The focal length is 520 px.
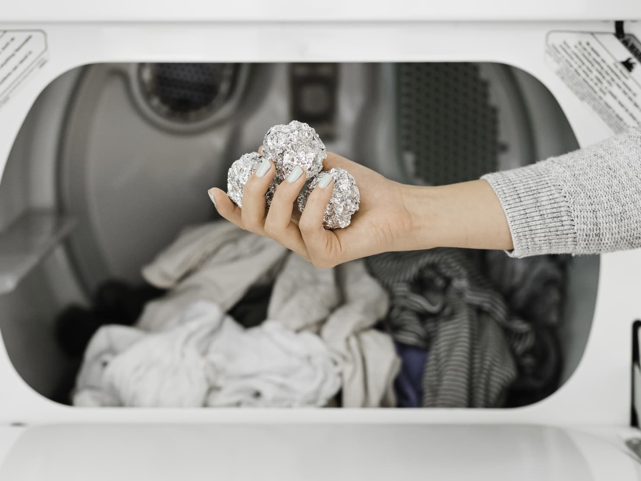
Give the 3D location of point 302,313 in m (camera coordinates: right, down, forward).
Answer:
(-0.03, 0.13, 0.94)

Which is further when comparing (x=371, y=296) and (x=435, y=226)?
(x=371, y=296)

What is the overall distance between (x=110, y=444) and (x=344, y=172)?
0.43 metres

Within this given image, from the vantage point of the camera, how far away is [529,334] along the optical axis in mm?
991

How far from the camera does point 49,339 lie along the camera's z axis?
914 millimetres

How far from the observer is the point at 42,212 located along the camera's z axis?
38.4 inches

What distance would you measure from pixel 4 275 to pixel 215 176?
0.54m

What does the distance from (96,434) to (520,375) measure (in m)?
0.73

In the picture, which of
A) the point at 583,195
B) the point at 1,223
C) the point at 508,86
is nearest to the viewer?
the point at 583,195

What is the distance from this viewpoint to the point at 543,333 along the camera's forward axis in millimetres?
954

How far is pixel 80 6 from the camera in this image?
594 millimetres

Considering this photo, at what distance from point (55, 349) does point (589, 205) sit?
2.85ft

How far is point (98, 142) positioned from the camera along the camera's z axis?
1035 millimetres

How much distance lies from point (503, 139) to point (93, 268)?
90 cm

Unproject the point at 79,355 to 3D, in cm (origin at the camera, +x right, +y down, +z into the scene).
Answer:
(-45, 22, 98)

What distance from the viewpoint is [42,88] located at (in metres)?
0.65

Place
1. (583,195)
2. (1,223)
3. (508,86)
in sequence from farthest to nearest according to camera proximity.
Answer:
(508,86) > (1,223) > (583,195)

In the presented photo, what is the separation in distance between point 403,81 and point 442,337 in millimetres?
549

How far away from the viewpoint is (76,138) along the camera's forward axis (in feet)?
3.23

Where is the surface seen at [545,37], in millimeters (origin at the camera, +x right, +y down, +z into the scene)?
(271, -244, 628)

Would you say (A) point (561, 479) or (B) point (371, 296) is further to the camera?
(B) point (371, 296)

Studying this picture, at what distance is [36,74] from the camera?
0.63m
